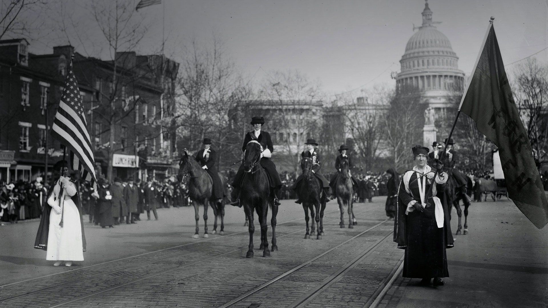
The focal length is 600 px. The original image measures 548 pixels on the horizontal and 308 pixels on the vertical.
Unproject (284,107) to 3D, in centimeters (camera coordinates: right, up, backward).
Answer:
(83, 386, -4919)

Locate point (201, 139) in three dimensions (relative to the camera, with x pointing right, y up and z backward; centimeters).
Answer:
(-425, 88, -3497)

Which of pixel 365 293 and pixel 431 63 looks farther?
pixel 431 63

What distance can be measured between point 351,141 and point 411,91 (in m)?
9.42

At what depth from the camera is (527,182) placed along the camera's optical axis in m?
7.32

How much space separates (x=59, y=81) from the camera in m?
37.8

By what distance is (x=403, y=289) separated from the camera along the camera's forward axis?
8.31 metres

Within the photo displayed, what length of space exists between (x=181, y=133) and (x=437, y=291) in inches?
1178

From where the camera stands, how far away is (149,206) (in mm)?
25094

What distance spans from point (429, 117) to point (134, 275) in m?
51.2

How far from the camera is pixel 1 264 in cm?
1103

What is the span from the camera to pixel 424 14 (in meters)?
18.3

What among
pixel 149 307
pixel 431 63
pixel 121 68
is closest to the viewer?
pixel 149 307

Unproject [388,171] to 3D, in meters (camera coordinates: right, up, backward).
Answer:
(3.75, -0.57, -19.58)

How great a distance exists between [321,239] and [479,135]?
1727 inches

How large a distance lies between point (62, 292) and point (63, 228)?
276 centimetres

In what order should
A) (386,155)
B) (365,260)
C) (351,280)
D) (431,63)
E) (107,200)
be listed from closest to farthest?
(351,280) → (365,260) → (107,200) → (386,155) → (431,63)

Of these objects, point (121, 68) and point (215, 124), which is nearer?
point (121, 68)

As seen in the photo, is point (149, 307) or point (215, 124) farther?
point (215, 124)

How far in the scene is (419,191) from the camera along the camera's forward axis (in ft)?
27.9

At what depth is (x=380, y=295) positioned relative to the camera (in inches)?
307

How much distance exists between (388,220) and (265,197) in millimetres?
10679

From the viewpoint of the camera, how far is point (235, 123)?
128 feet
